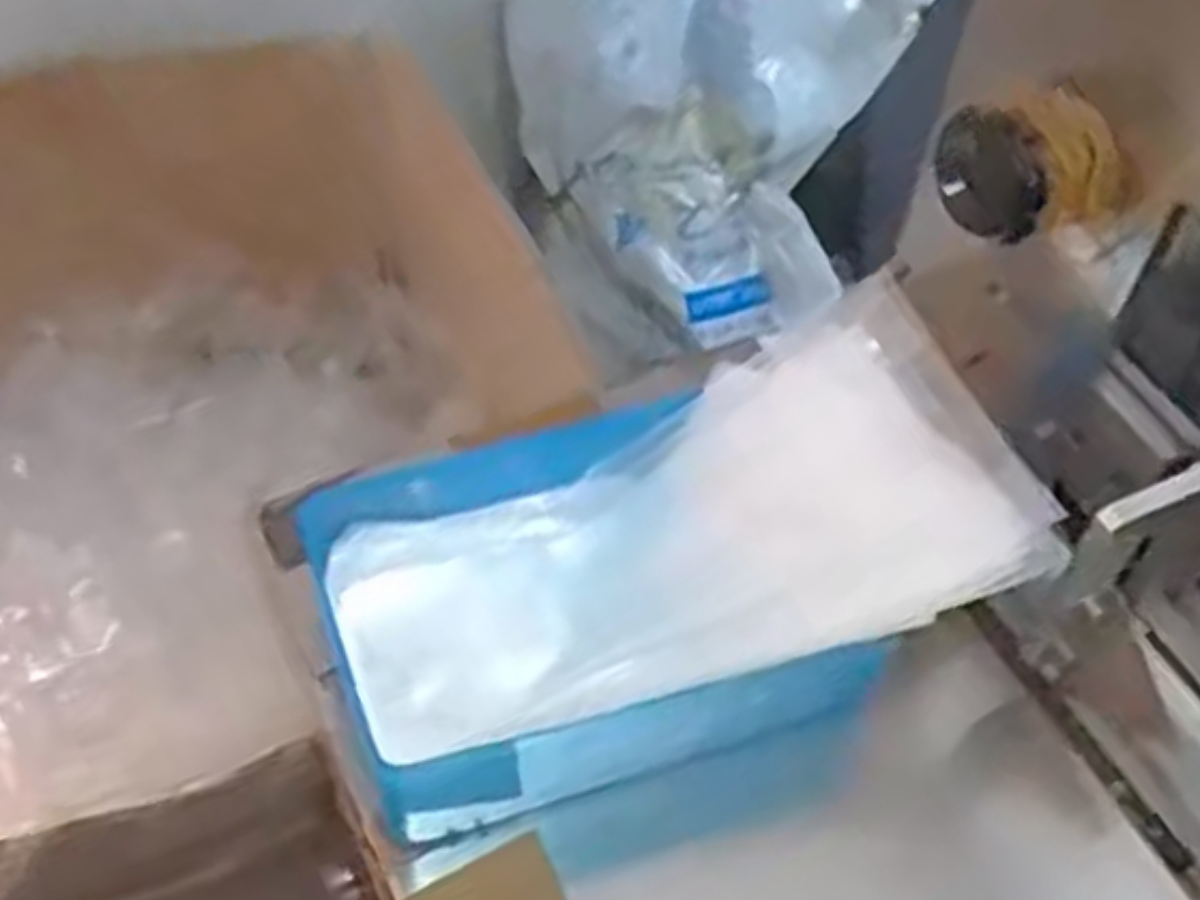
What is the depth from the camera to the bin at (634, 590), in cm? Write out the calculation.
Edges: (341, 699), (1006, 441)
Physical size across the line of sight ≈ 26.6 cm
Apparent size = √((1006 − 341)² + (699 − 441)²) = 713 px
Focal length ≈ 1350 px
Distance from the camera = focal length × physical size / apparent size = 1350 × 26.6 / 713 = 50.4 cm
